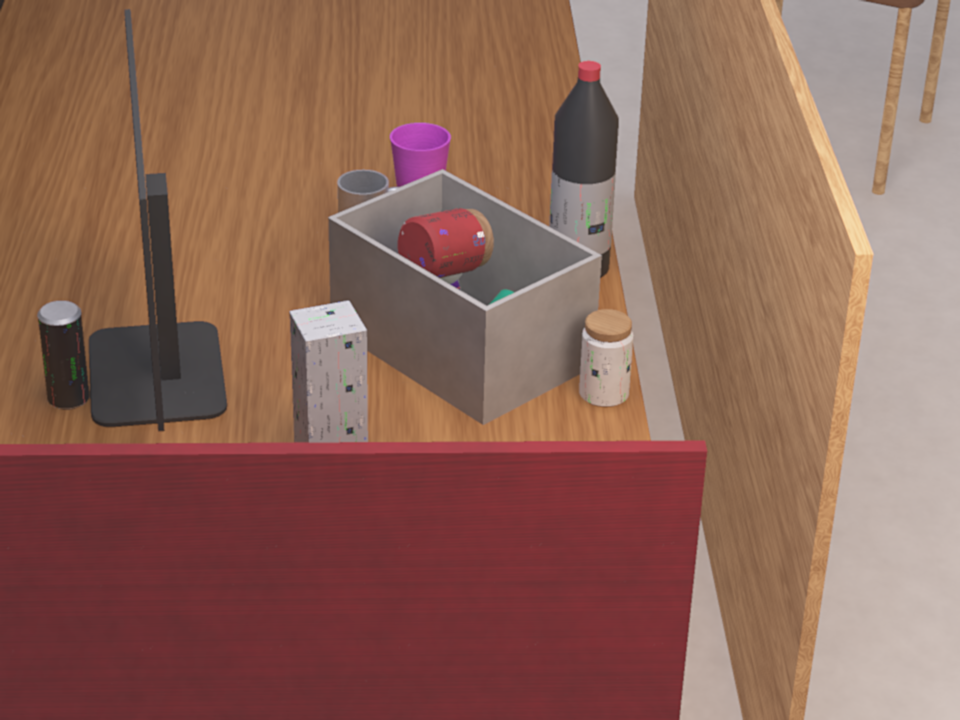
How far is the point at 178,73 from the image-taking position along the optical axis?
11.109ft

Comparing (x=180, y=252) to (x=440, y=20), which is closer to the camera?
(x=180, y=252)

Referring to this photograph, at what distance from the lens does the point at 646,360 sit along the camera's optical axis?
12.627 ft

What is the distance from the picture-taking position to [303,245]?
293.1cm

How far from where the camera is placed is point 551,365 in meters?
2.619

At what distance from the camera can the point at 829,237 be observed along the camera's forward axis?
2.437m

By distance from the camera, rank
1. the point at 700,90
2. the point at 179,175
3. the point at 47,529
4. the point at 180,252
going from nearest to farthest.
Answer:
the point at 47,529 → the point at 180,252 → the point at 179,175 → the point at 700,90

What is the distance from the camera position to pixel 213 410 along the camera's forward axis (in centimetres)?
256.8

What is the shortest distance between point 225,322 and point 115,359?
171mm

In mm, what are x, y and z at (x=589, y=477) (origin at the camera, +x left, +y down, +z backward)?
(-117, 125, -2181)

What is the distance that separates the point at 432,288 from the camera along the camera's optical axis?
254.3 centimetres

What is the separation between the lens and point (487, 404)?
2.560 meters

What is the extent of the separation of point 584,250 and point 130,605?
74.6cm

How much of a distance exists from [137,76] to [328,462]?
140.5 cm

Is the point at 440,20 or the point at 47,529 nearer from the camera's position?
the point at 47,529

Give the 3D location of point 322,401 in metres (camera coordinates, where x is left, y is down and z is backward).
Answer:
(0.186, 0.049, -2.425)

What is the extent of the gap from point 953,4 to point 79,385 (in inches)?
131.02

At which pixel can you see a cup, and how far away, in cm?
(418, 151), 293.7 cm

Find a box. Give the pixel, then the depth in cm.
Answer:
[329,374], 240.7 cm
